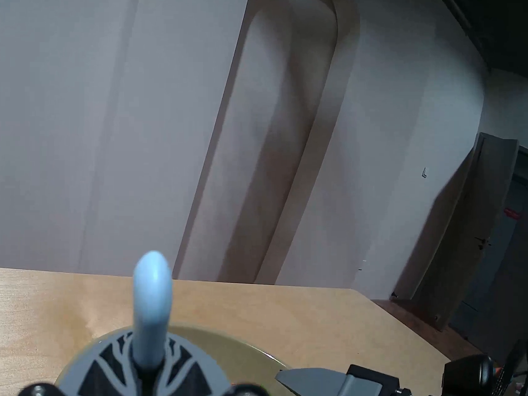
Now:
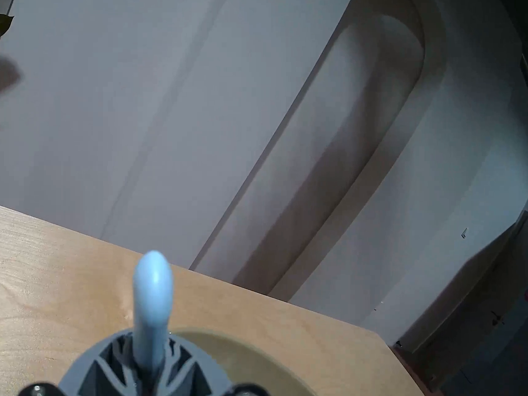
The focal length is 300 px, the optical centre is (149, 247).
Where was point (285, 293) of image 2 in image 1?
[268, 278]
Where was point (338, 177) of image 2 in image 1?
[286, 156]
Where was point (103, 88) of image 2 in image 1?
[42, 131]
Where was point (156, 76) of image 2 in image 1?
[90, 108]
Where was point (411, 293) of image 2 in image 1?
[390, 244]
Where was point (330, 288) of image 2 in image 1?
[310, 260]
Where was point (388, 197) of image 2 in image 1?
[338, 161]
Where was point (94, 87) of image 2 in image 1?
[34, 132]
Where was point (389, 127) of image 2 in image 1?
[321, 96]
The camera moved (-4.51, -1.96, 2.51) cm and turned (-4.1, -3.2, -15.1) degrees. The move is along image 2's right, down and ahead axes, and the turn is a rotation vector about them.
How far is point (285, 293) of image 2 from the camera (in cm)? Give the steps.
In image 1: (268, 278)
Lens distortion: small
Corrected for the turn = (268, 278) rotated by (4.1, 3.2, 15.1) degrees = (277, 290)
Parallax in x = 277 - 285 = -8 px, too small to triangulate
Depth by eye ≈ 201.0 cm
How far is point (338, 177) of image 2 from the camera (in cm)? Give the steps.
In image 1: (286, 156)
Lens distortion: too large to triangulate
Depth by eye ≈ 174.4 cm
